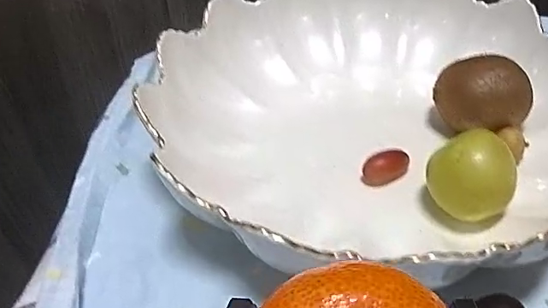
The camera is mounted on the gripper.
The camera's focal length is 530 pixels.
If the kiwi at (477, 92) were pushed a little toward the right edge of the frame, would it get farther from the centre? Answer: yes
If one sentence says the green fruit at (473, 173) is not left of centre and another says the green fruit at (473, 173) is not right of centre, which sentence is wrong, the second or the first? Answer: the second
